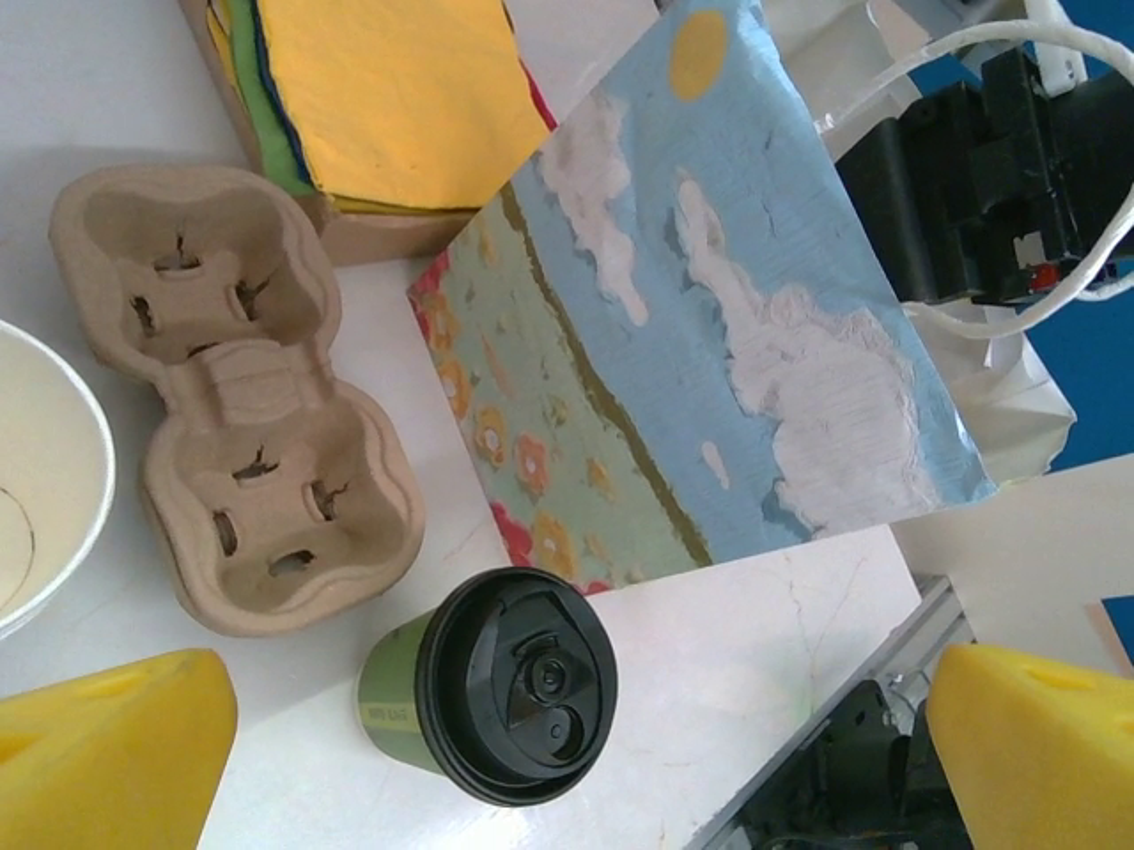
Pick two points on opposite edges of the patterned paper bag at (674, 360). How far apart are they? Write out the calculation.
True size ≈ 20.0 cm
Edge pixels: (560, 127), (768, 549)
Size in the image = sqrt((768 - 560)^2 + (549 - 127)^2) = 470 px
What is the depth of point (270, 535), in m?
0.320
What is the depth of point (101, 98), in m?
0.357
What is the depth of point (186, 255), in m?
0.338
